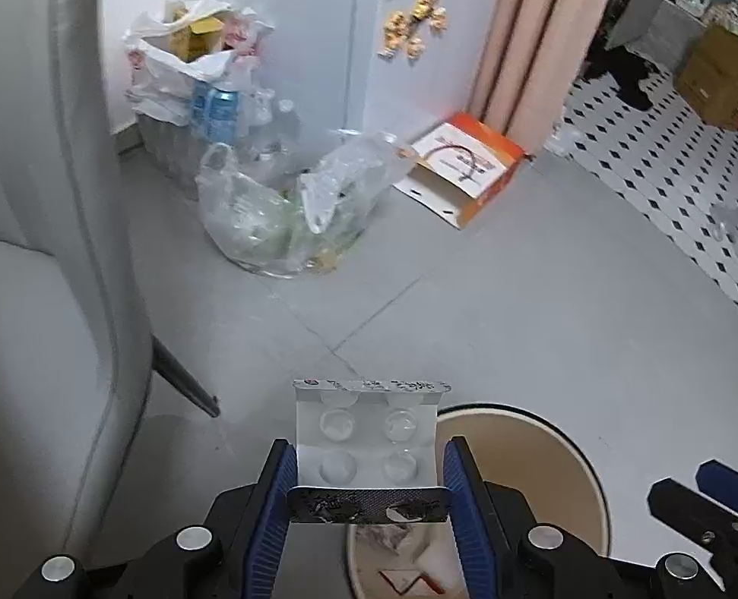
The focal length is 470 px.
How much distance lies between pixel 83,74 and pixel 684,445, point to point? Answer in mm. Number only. 1154
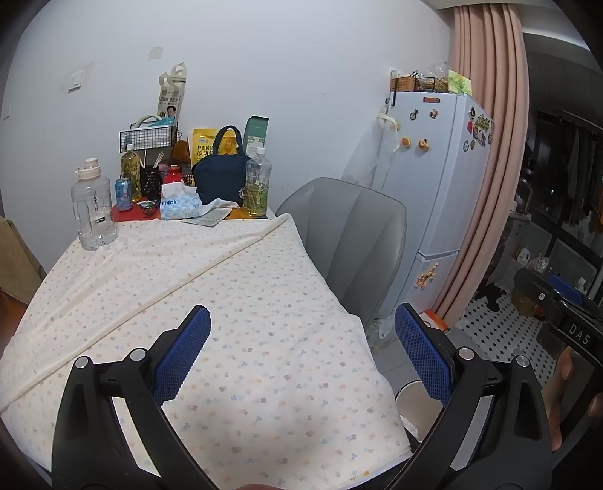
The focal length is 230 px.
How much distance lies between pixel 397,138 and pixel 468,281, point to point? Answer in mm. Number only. 993
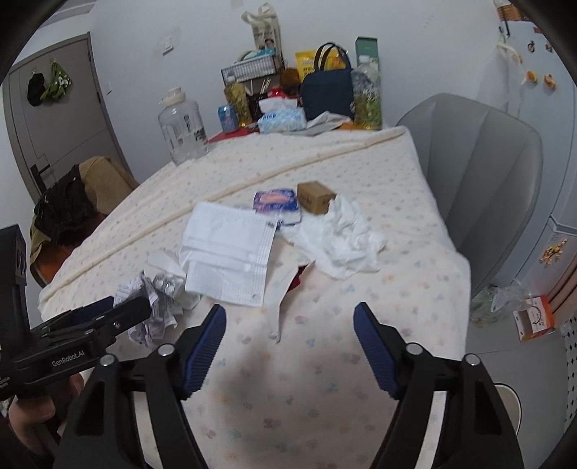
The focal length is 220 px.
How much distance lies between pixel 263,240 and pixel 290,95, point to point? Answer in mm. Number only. 900
